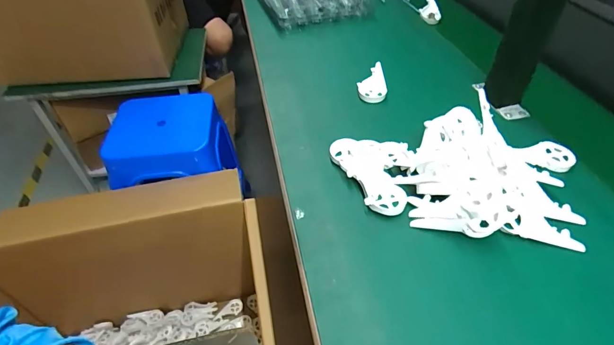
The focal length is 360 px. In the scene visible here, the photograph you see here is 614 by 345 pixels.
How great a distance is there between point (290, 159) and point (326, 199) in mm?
89

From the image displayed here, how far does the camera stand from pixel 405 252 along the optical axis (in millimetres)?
389

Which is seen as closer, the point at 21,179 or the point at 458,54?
the point at 458,54

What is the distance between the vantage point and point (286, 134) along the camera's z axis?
54.4 centimetres

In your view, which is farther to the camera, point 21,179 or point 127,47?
point 21,179

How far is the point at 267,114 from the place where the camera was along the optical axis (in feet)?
1.866

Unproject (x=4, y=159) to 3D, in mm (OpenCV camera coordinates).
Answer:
(-1244, -52, 1488)

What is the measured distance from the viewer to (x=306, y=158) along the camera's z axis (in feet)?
1.644

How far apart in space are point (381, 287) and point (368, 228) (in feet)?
0.234

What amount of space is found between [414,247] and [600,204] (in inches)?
9.03

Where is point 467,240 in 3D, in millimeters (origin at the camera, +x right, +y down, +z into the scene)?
(173, 74, 389)

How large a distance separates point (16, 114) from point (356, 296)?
1772mm

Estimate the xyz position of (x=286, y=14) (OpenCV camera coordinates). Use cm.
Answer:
(-4.2, -32.8, 75.2)

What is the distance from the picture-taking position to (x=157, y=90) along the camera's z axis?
113.4cm

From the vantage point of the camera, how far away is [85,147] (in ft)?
4.185

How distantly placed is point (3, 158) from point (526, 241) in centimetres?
185.0

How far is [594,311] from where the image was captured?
335 mm

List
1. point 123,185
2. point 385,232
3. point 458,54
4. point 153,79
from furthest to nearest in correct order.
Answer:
1. point 153,79
2. point 123,185
3. point 458,54
4. point 385,232

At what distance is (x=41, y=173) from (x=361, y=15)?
1491 millimetres

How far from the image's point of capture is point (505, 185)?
16.71 inches

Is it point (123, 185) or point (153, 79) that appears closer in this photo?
point (123, 185)

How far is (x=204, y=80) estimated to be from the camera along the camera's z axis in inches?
58.03

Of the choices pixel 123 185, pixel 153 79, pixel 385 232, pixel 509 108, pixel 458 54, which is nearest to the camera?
pixel 385 232
